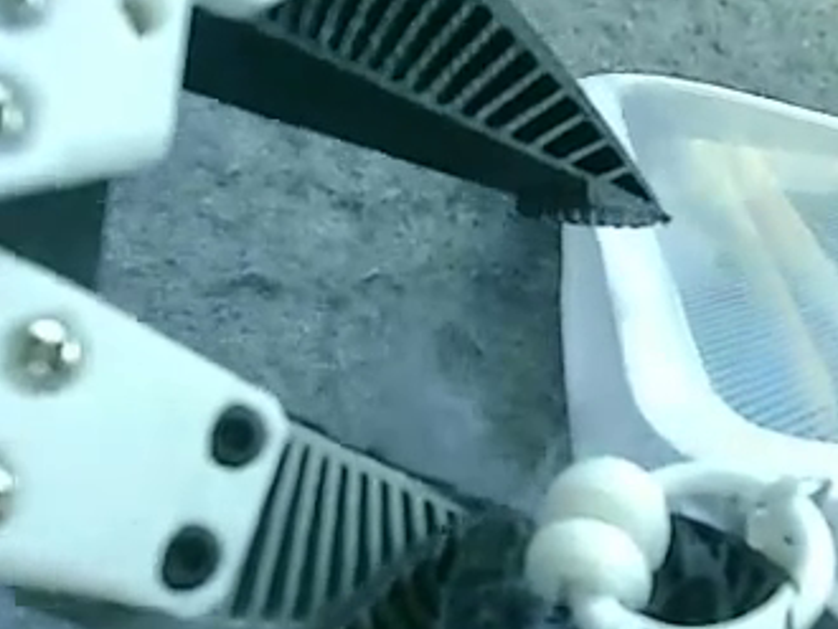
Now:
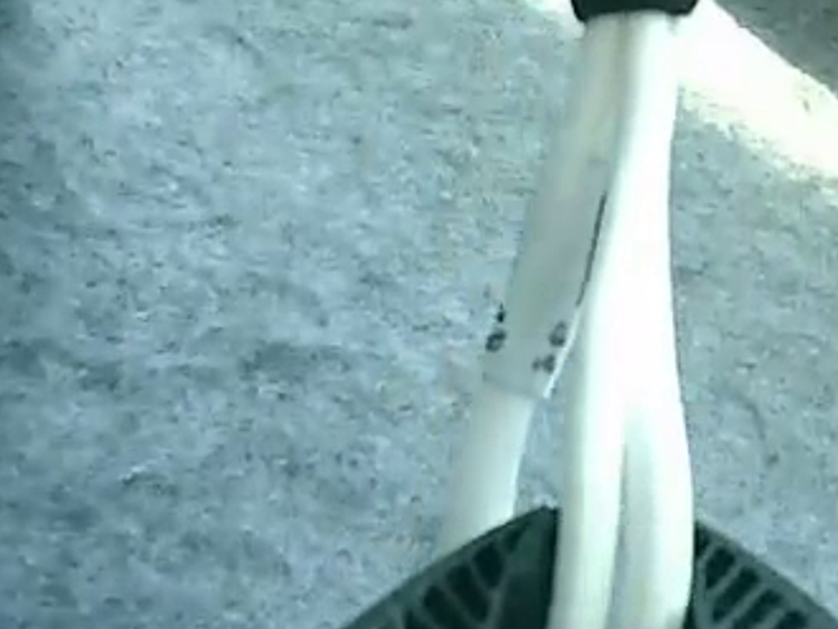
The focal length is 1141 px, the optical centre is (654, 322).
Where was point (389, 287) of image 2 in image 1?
hidden
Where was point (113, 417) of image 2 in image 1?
[357, 230]
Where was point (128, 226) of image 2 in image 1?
hidden
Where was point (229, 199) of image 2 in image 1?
hidden
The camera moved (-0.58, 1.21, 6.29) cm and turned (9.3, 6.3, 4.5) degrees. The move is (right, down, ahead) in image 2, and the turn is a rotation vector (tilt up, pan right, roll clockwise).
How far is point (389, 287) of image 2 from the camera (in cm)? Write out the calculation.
Match in image 1: hidden, so can't triangulate
Estimated depth ≈ 24.3 cm
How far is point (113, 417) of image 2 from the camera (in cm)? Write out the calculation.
Match in image 1: (357, 230)
Lens distortion: small
With the camera's turn undone = (357, 230) rotated by (-9.3, -6.3, -4.5) degrees = (219, 445)
Disparity in x = 219 - 113 = 106 px
Pixels from centre = 219 - 654 = -435 px
Depth = (focal length * move right - pixels from centre * move ahead) / disparity = (1141 * (-0.58) - (-435) * 6.29) / 106 = (-661.78 - (-2736.15)) / 106 = 2074.37 / 106 = 19.6 cm
